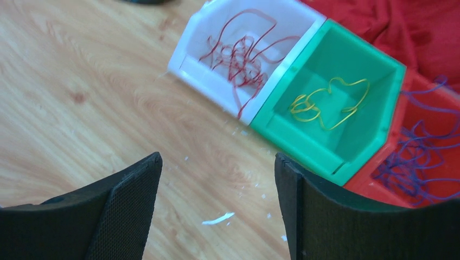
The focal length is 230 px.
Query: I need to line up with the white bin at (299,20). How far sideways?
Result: right: 4.1 inches
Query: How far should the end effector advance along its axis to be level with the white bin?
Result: 9.4 inches
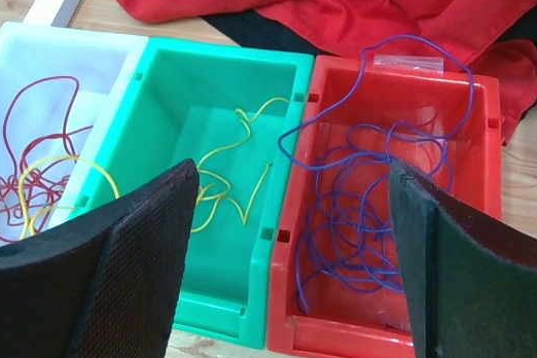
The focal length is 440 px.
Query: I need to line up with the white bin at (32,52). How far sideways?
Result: left: 8.2 inches
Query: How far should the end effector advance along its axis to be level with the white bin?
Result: 6.7 inches
